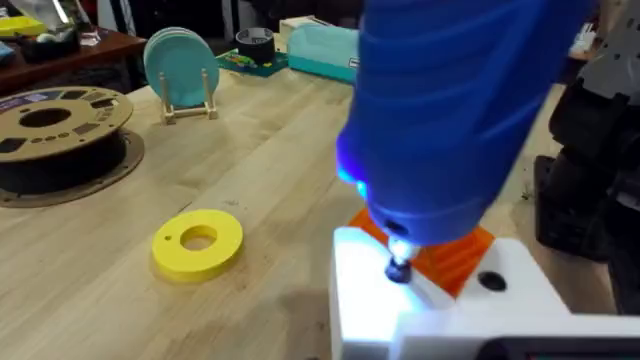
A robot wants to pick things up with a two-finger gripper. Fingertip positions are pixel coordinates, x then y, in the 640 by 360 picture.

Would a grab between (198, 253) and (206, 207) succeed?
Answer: Yes

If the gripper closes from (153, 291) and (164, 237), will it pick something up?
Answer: No

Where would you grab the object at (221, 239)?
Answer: [[143, 260], [198, 247]]

